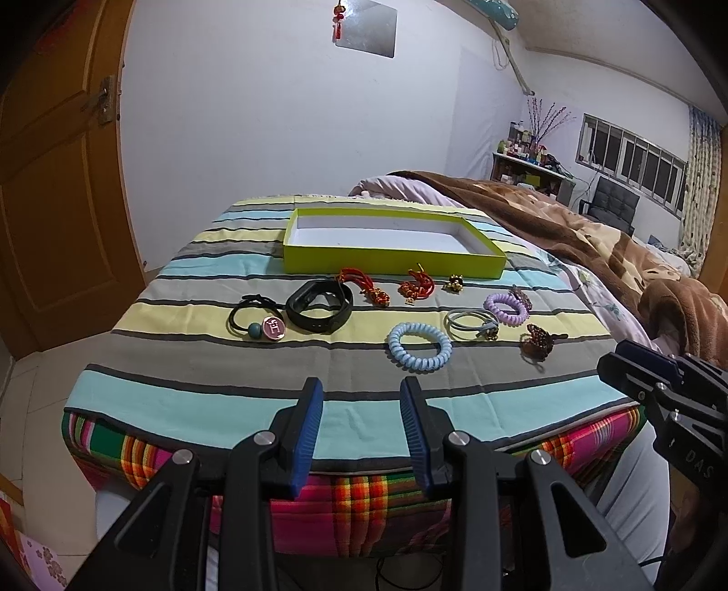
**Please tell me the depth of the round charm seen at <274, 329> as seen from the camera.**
21.9 centimetres

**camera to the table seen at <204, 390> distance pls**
16.8 centimetres

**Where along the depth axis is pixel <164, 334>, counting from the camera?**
20.6 centimetres

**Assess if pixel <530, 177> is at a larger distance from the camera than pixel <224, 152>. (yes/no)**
yes

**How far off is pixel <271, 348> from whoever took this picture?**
21.0 centimetres

